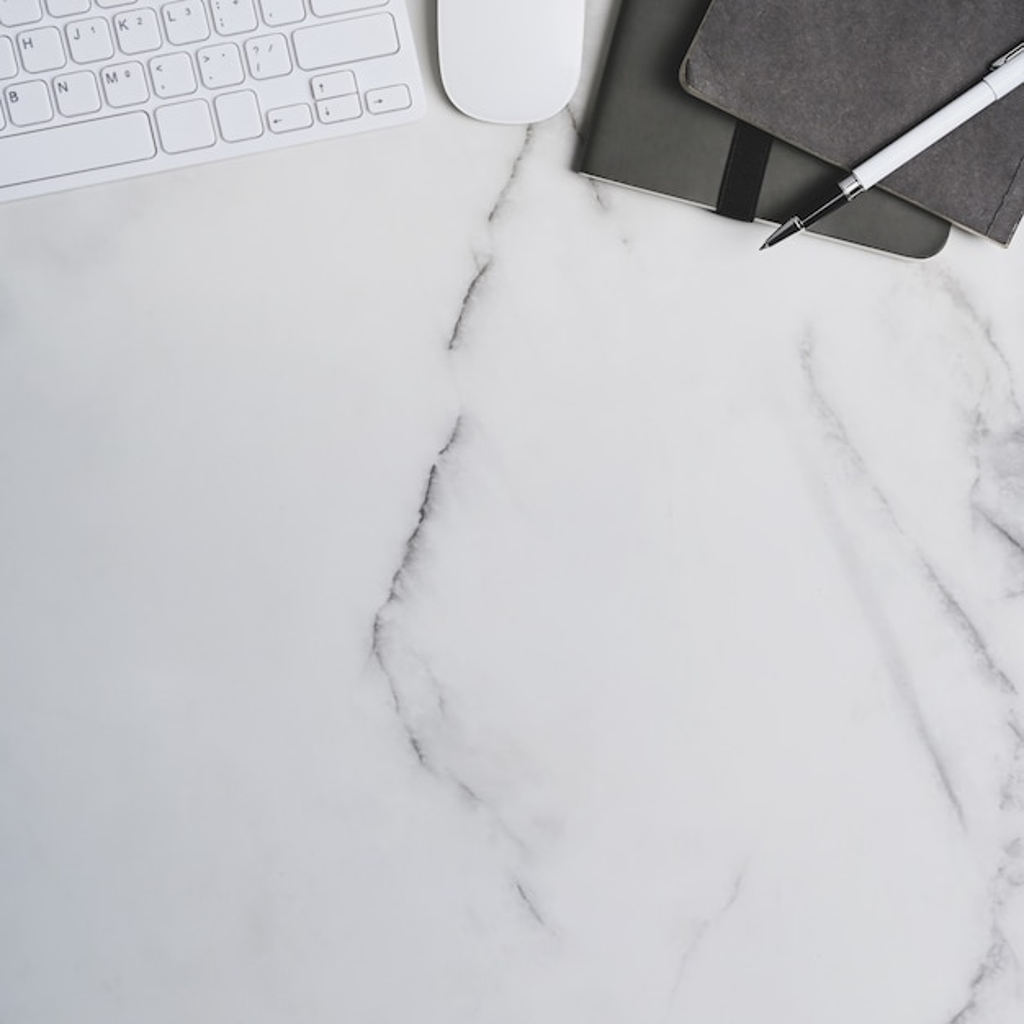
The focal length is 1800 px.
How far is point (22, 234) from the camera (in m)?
0.697
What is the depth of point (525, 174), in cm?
71.5
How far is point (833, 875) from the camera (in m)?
0.744
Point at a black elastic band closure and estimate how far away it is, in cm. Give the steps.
Pixel: (743, 172)
Endpoints: (735, 220), (753, 126)
Apparent size = sqrt((753 - 735)**2 + (220 - 126)**2) = 96 px
True size ~ 3.7 cm
Depth = focal length * true size / apparent size = 1800 * 3.7 / 96 = 69.4 cm
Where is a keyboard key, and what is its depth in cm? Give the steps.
Pixel: (345, 41)
Endpoints: (295, 51), (396, 31)
Apparent size = sqrt((396 - 295)**2 + (51 - 31)**2) = 103 px
True size ~ 4.0 cm
Depth = focal length * true size / apparent size = 1800 * 4.0 / 103 = 69.9 cm
